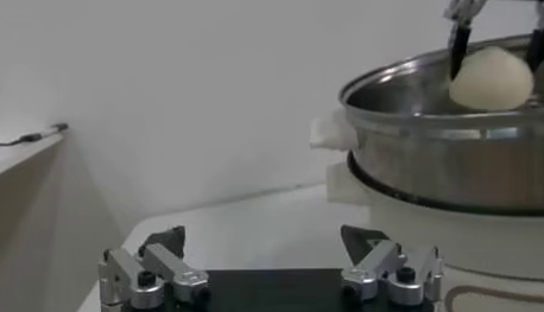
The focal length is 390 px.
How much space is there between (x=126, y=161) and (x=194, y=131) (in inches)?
5.88

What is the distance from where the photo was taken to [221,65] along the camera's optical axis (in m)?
0.68

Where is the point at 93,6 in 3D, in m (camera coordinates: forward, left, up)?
(0.644, 0.311, 0.259)

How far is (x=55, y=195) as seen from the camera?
2.491ft

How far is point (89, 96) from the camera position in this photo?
695 mm

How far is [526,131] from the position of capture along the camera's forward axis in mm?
249

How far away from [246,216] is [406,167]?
0.41 metres

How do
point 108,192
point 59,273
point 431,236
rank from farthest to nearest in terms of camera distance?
1. point 59,273
2. point 108,192
3. point 431,236

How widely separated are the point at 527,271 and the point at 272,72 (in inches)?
19.01

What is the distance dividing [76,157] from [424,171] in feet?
2.16

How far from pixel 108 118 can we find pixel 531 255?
659 millimetres

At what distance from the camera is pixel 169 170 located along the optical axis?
2.424ft

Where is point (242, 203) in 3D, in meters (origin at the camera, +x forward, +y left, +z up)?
(0.730, 0.056, -0.088)

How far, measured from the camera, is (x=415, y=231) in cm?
33.5

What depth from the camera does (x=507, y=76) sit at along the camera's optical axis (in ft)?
1.32

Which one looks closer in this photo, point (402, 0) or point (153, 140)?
point (402, 0)

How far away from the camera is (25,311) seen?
2.793 feet

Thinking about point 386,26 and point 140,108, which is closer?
point 386,26

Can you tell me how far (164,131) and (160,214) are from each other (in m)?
0.17

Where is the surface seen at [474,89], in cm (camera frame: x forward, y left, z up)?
(41.7, -20.9, 6.9)

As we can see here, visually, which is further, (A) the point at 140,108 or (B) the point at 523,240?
(A) the point at 140,108

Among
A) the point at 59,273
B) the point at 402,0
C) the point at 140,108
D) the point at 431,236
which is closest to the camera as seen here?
the point at 431,236

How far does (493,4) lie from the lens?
63.7cm
